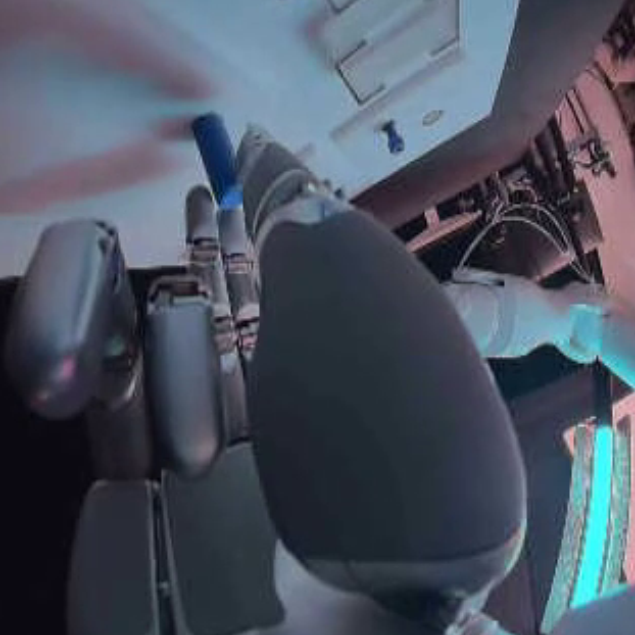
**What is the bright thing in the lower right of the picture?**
A glowing cyan light strip

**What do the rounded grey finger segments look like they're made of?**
Smooth metal or hard plastic

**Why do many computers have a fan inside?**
The fan moves air over hot parts so that they don't overheat.

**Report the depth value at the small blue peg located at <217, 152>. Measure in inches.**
4.3 inches

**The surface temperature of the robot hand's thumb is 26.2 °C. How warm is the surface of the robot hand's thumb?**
The thumb's surface is at 26.2 °C.

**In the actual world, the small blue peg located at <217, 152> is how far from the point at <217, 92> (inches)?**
1.2 inches

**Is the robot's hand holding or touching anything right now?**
Yes, it seems to have a blue cylindrical piece at its fingertips.

